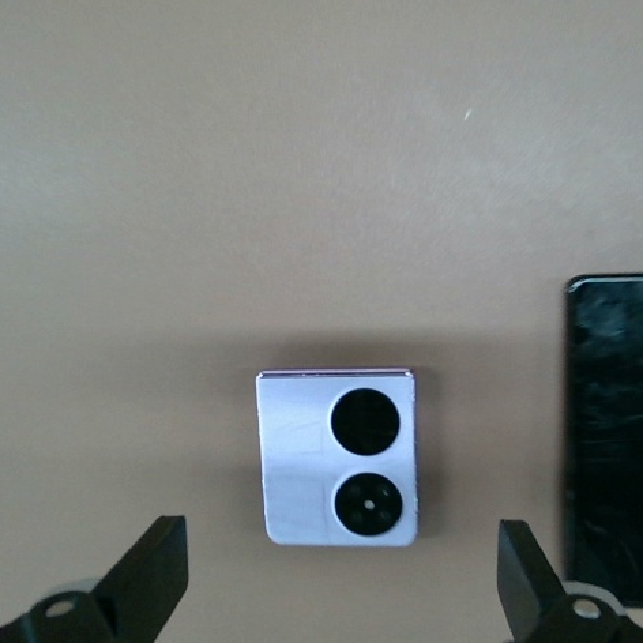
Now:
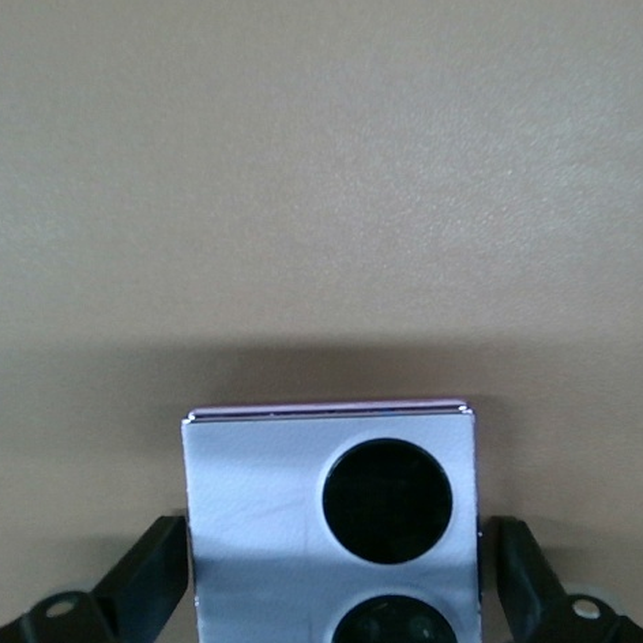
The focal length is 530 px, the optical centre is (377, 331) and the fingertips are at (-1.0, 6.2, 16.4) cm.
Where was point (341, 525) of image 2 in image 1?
[341, 435]
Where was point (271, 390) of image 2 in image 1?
[304, 363]
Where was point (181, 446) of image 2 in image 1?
[253, 393]
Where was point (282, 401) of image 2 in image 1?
[310, 367]
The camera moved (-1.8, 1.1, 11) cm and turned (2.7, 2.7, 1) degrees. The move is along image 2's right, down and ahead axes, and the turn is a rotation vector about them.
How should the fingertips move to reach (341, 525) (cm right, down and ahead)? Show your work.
Same point in image 1: (341, 435)
Lens distortion: small
Without the rotation = (341, 435) rotated by (-2.7, -2.7, -1) degrees = (317, 463)
Parallax in y = 463 - 525 = -62 px
Pixels from centre = 463 - 331 = 132 px
Depth = (focal length · move down - pixels from centre · move ahead) / parallax = (530 · 1.1 - 132 · 11) / (-62) = (583 - 1452) / (-62) = -869 / (-62) = 14.0 cm
Right of the camera = (x - centre x) · depth / focal length = (341 - 377) · 14.0 / 530 = -1.0 cm
Down from the camera = (y - centre y) · depth / focal length = (525 - 331) · 14.0 / 530 = 5.1 cm
Offset = (right, down, depth) - fingertips = (-1.0, 5.1, 14.0) - (-1.0, 6.2, 16.4) = (0.0, -1.1, -2.4) cm
Between the fingers? maybe
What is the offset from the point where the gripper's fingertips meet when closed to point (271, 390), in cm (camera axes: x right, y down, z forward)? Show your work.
Same point in image 1: (304, 363)
Lens distortion: small
Without the rotation = (304, 363) rotated by (-2.7, -2.7, -1) degrees = (279, 390)
Parallax in x = 279 - 271 = 8 px, too small to triangulate
Depth ≈ 14.4 cm
Right of the camera = (x - centre x) · depth / focal length = (271 - 377) · 14.4 / 530 = -2.9 cm
Down from the camera = (y - centre y) · depth / focal length = (390 - 331) · 14.4 / 530 = 1.6 cm
Offset = (right, down, depth) - fingertips = (-2.9, 1.6, 14.4) - (-1.0, 6.2, 16.4) = (-1.9, -4.6, -2.0) cm
Between the fingers? no
